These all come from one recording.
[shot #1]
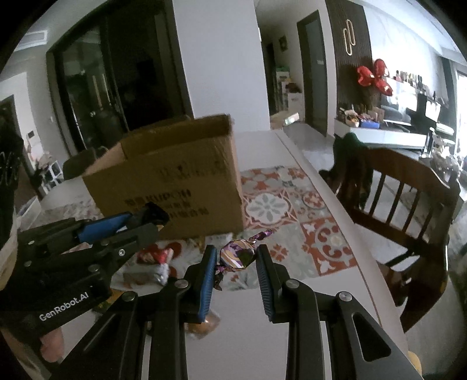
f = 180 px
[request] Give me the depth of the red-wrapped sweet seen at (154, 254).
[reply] Roughly 238 millimetres
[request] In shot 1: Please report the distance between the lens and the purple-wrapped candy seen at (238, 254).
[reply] Roughly 114 millimetres
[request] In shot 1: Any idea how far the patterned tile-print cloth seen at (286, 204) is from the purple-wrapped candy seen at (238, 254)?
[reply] Roughly 218 millimetres
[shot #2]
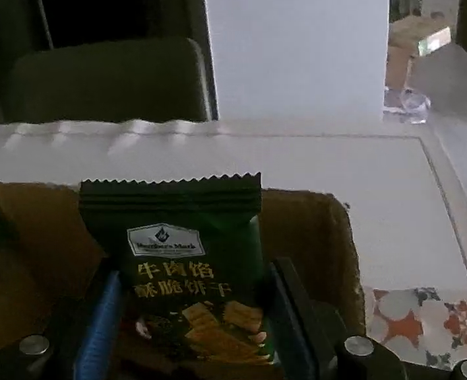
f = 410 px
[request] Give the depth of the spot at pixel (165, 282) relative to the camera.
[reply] Roughly 113 millimetres
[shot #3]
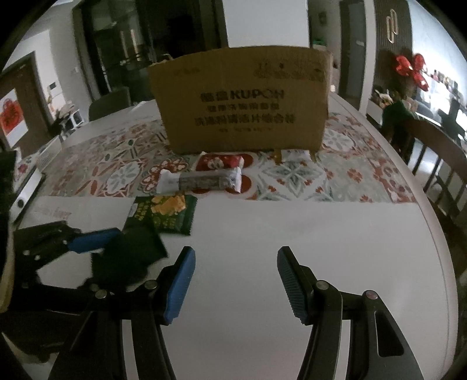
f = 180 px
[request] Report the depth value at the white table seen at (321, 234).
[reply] Roughly 158 millimetres
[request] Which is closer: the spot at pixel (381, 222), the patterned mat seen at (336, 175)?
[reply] The spot at pixel (381, 222)
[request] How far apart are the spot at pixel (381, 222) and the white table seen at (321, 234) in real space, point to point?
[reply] Roughly 83 millimetres
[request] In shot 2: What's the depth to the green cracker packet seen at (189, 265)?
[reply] Roughly 108 millimetres
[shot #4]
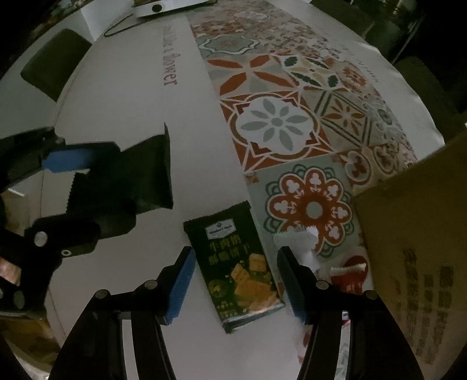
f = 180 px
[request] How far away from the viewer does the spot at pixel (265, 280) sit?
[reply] Roughly 115 millimetres
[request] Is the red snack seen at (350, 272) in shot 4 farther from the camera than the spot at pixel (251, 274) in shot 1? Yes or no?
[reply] No
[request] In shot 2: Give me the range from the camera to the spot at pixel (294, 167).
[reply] Roughly 492 millimetres
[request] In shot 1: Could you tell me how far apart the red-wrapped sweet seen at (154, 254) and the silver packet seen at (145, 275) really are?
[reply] Roughly 35 millimetres
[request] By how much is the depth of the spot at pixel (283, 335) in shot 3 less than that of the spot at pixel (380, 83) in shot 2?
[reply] 1197 millimetres
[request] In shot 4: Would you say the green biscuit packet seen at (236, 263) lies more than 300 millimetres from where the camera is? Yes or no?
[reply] No
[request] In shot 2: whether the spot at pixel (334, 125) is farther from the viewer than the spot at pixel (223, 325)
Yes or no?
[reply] Yes
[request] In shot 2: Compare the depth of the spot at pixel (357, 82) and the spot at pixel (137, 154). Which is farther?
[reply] The spot at pixel (357, 82)
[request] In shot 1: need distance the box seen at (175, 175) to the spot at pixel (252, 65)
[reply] Roughly 1307 millimetres
